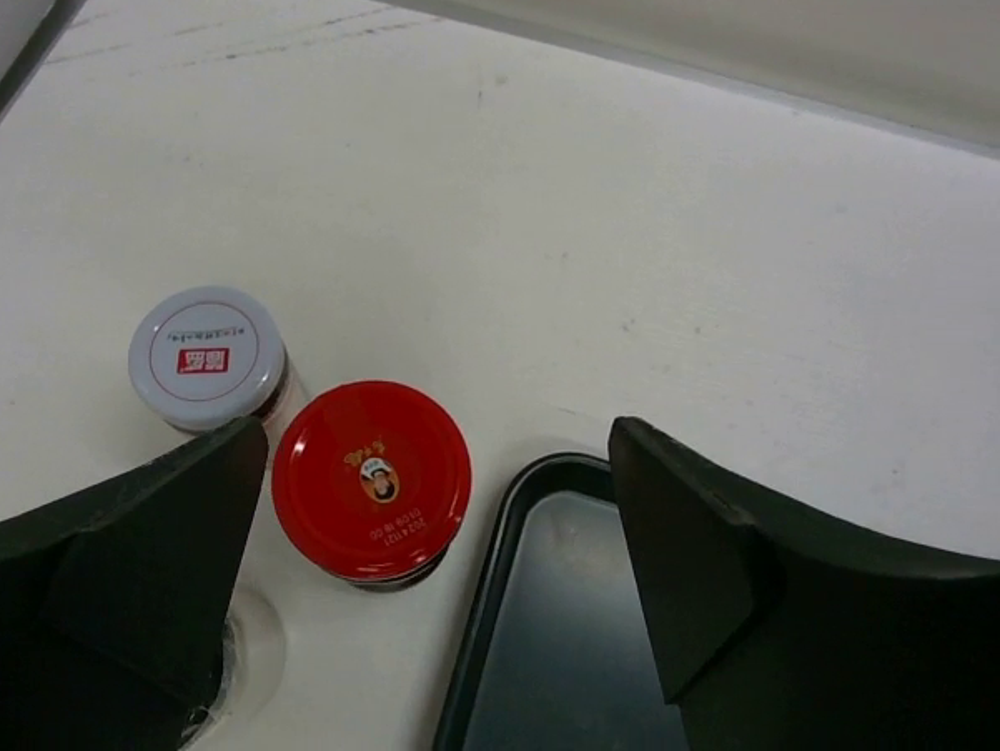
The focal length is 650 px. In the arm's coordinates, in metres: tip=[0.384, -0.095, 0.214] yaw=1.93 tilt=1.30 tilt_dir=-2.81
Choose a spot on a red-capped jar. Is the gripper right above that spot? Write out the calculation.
Red-capped jar: at (373, 463)
Where the gripper would land: (421, 495)
Offset right in the picture ≈ -0.016 m
Offset up in the picture ≈ 0.011 m
Picture right, in the arm's axes = (cos(yaw), sin(yaw)) = (cos(1.93), sin(1.93)) = (-0.352, 0.936)
Picture up, in the arm's axes = (-sin(yaw), cos(yaw)) = (-0.936, -0.352)
Move = offset right × picture right + offset up × picture up = -0.016 × (-0.352, 0.936) + 0.011 × (-0.936, -0.352) = (-0.005, -0.019) m
Goal = tip + move = (0.384, -0.095) + (-0.005, -0.019) = (0.379, -0.114) m
Length of the move = √((-0.005)² + (-0.019)²) = 0.01965 m
Lined up (within 0.02 m)? 0.01965 < 0.02, so yes
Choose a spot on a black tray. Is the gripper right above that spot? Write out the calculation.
Black tray: at (554, 675)
Where the gripper would land: (421, 495)
Offset right in the picture ≈ 0.073 m
Offset up in the picture ≈ -0.057 m
Picture right, in the arm's axes = (cos(yaw), sin(yaw)) = (cos(1.93), sin(1.93)) = (-0.352, 0.936)
Picture up, in the arm's axes = (-sin(yaw), cos(yaw)) = (-0.936, -0.352)
Move = offset right × picture right + offset up × picture up = 0.073 × (-0.352, 0.936) + (-0.057) × (-0.936, -0.352) = (0.028, 0.088) m
Goal = tip + move = (0.384, -0.095) + (0.028, 0.088) = (0.412, -0.007) m
Length of the move = √(0.028² + 0.088²) = 0.092 m
Lined up (within 0.02 m)? 0.092 ≥ 0.02, so no
